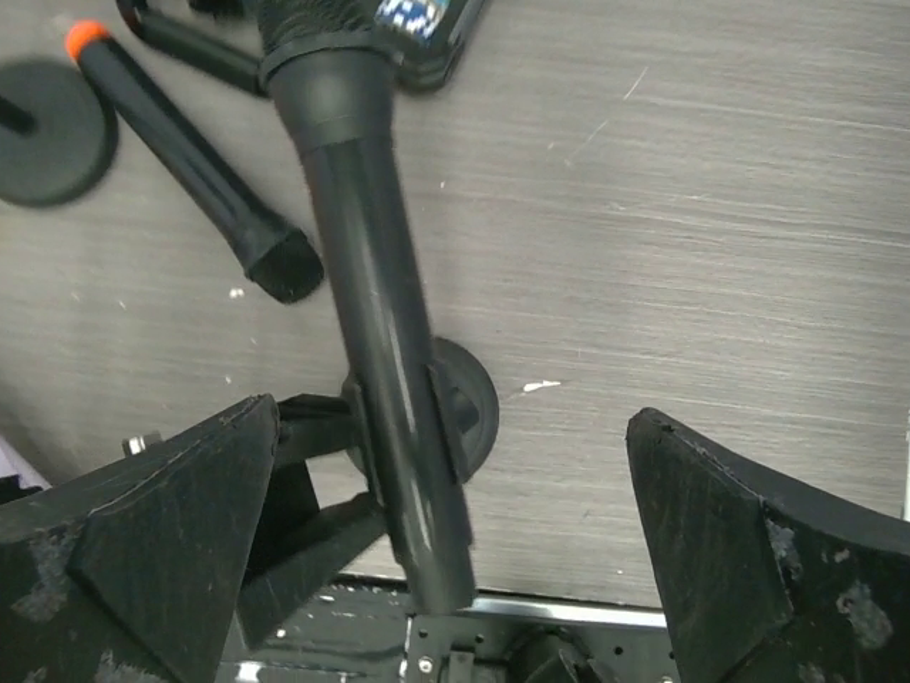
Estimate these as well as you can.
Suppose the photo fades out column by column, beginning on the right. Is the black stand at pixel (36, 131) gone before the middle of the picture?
no
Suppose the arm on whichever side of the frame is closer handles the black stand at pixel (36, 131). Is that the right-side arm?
no
